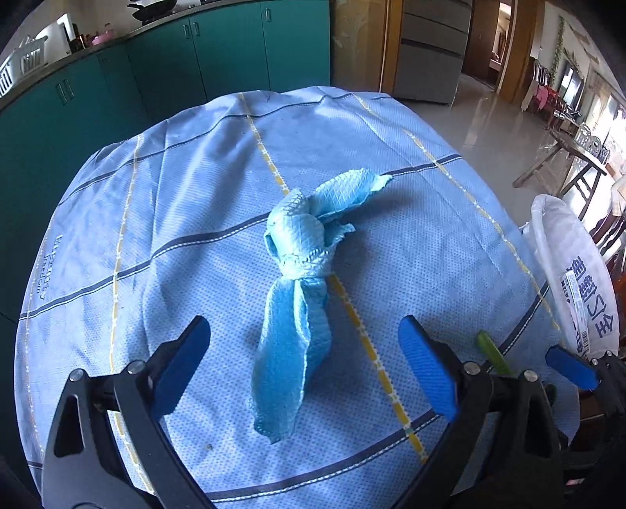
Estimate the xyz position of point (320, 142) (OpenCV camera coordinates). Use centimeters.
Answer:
(1.8, -10.9, 22.3)

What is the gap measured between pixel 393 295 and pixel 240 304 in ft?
0.294

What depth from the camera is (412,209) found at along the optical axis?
16.9cm

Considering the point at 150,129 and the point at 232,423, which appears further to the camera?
the point at 150,129

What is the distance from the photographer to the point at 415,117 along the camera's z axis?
26.0 cm

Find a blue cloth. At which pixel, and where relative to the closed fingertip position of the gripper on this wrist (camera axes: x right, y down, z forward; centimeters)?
(294,282), offset (-0.4, -2.0, -1.4)

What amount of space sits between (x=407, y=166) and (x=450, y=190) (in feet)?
0.151

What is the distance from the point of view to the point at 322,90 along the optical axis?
0.286 meters

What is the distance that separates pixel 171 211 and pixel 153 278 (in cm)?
6.4

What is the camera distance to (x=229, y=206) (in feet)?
0.587

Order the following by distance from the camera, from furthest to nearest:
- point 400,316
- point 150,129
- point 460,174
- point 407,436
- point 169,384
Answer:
point 150,129, point 460,174, point 400,316, point 407,436, point 169,384

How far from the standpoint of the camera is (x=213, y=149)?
21.1 cm

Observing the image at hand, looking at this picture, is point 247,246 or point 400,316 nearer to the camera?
point 400,316

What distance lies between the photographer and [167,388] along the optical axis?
0.213ft

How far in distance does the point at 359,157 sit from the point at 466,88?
3.367 meters

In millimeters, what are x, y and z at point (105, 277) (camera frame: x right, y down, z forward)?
(-161, 21, 146)

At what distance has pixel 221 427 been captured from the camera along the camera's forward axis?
0.095 meters

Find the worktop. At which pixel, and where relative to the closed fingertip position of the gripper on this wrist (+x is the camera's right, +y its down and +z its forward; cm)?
(411,129), offset (12.9, -17.9, 10.7)

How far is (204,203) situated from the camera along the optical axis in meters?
0.173
